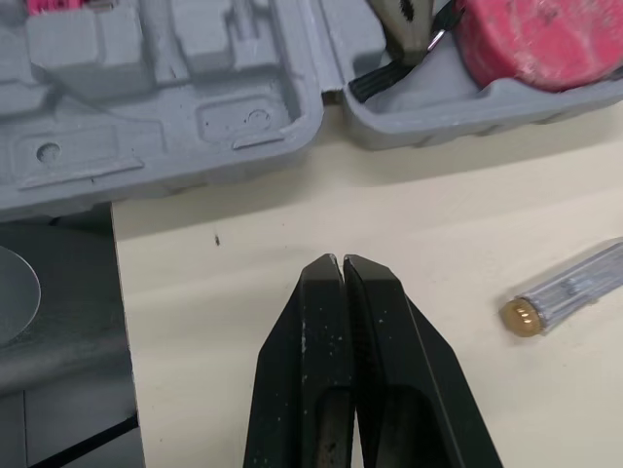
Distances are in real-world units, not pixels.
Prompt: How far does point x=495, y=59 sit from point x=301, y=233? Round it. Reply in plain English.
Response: The vector from point x=301, y=233 to point x=495, y=59 has a length of 0.09 m.

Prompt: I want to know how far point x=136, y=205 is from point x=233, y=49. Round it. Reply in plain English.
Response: The Euclidean distance from point x=136, y=205 to point x=233, y=49 measures 0.06 m.

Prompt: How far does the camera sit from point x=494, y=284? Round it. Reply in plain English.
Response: The z-distance from the camera to point x=494, y=284 is 0.13 m.

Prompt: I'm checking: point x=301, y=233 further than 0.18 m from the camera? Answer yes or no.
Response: no

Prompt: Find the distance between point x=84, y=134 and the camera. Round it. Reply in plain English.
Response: Seen from the camera, point x=84, y=134 lies at a depth of 0.12 m.

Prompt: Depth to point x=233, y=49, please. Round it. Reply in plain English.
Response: Relative to the camera, point x=233, y=49 sits at a depth of 0.13 m.

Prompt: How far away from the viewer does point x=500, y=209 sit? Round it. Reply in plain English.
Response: Point x=500, y=209 is at a depth of 0.14 m.

